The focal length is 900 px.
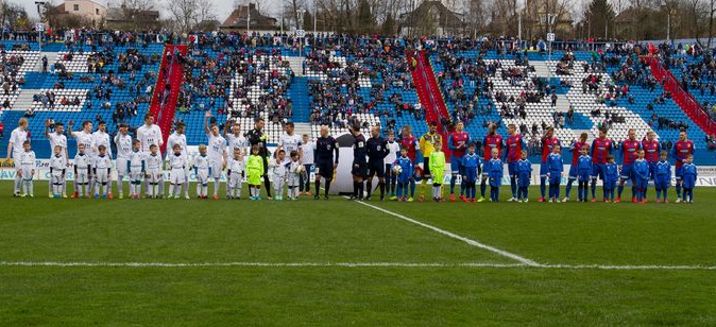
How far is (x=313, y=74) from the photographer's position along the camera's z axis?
189 feet

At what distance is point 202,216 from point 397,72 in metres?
42.7

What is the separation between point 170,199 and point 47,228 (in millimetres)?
8844

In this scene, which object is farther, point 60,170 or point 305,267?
point 60,170

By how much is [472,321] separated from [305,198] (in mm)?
16977

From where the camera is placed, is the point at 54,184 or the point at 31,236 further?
the point at 54,184

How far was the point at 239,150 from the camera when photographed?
23097 millimetres

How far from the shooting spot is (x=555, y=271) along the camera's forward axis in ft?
31.2

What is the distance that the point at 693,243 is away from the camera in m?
12.7

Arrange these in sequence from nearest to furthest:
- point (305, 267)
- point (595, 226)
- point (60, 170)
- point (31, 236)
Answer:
point (305, 267)
point (31, 236)
point (595, 226)
point (60, 170)

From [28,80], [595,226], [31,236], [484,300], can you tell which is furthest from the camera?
[28,80]

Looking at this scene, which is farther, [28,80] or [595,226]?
[28,80]

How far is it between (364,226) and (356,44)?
158 feet

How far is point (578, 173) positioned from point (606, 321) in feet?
60.0

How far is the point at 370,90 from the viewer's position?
183ft

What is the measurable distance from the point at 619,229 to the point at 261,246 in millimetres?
6494

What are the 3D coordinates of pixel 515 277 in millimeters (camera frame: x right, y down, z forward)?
(1586, 1148, 9061)

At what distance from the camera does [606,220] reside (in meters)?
17.1

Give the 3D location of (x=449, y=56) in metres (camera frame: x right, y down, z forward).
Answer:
(6.09, -7.08, 59.77)

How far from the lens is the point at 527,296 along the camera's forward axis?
7.97 metres

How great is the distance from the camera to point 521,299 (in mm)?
7807

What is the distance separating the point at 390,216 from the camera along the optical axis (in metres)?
17.0

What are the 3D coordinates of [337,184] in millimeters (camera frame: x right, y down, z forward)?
(-573, 573, 24954)
